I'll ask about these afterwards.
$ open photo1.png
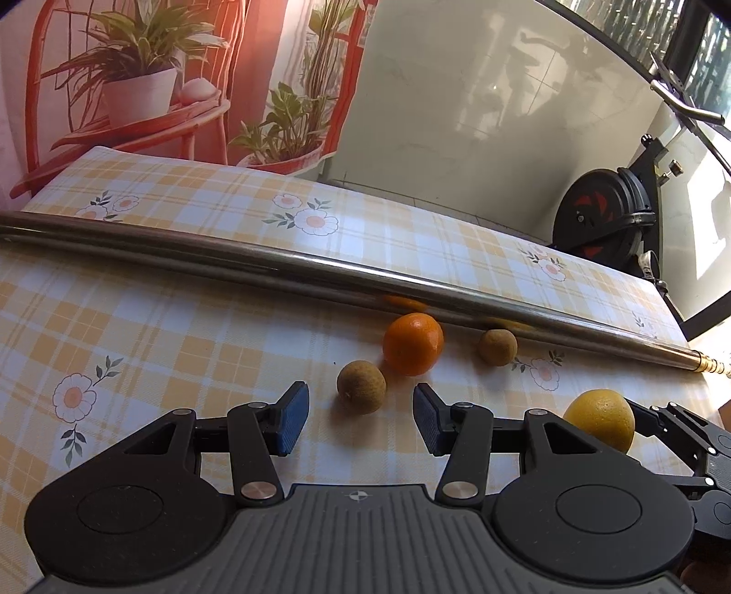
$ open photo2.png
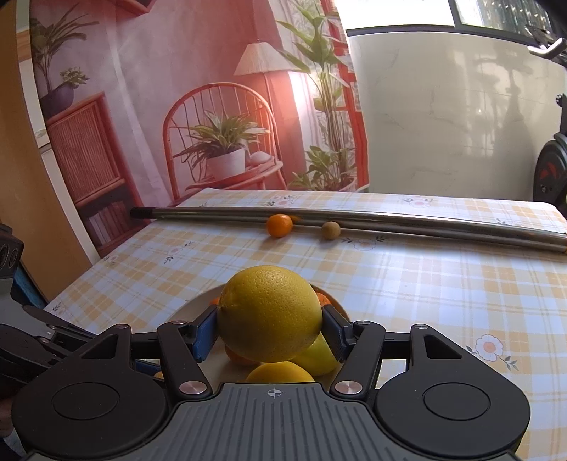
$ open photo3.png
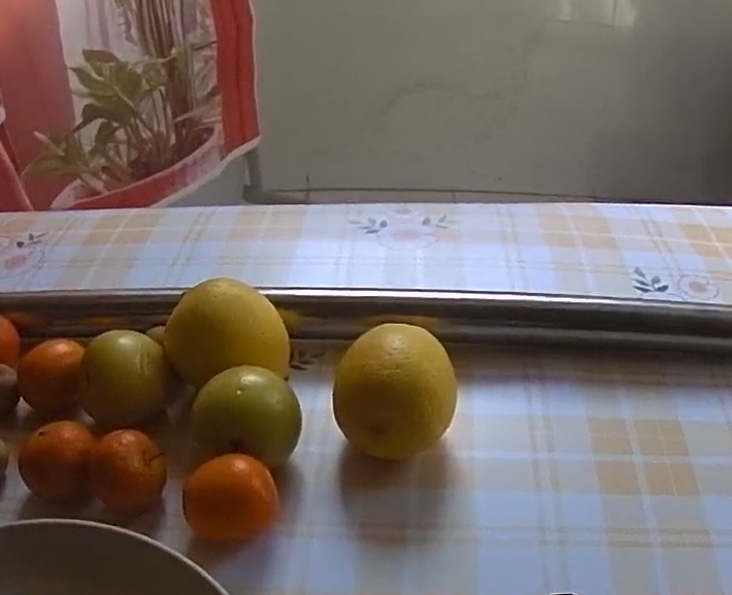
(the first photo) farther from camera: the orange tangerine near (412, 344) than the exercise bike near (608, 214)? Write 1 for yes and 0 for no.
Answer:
0
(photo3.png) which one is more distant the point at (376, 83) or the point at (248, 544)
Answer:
point at (376, 83)
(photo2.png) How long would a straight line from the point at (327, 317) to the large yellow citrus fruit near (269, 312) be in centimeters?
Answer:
2.7
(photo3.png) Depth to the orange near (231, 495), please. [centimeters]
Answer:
28.8
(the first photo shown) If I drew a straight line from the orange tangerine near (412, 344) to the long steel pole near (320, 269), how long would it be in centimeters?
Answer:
7.3
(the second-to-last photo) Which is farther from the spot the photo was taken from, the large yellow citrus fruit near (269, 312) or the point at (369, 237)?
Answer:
point at (369, 237)
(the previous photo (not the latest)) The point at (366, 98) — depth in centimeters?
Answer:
110.7
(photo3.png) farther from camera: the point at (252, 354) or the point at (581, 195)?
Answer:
point at (581, 195)
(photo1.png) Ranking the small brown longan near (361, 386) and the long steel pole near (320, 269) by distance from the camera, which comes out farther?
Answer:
long steel pole
